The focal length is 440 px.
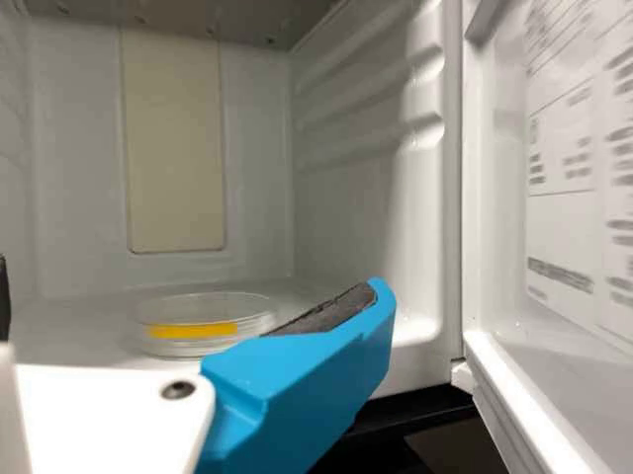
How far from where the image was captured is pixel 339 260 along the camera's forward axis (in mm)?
421

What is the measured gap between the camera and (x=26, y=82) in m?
0.41

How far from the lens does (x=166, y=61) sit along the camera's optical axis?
46.6 cm

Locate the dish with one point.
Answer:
(203, 324)

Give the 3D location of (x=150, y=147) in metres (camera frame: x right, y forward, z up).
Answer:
(-0.170, 0.461, 0.092)

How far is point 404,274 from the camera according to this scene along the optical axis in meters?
0.32

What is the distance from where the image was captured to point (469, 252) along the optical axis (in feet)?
0.89

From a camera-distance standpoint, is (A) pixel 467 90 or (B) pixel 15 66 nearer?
(A) pixel 467 90

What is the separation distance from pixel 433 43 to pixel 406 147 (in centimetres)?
6.8

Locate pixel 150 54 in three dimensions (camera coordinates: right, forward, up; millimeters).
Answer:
(-169, 460, 186)

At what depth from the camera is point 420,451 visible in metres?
0.28

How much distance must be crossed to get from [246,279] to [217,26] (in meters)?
0.27

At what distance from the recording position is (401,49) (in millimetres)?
315

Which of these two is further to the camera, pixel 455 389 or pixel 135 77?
pixel 135 77

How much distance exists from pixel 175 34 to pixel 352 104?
8.62 inches

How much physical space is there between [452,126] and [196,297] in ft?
0.94

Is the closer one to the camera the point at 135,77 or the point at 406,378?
the point at 406,378

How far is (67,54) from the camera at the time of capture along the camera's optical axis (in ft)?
1.40
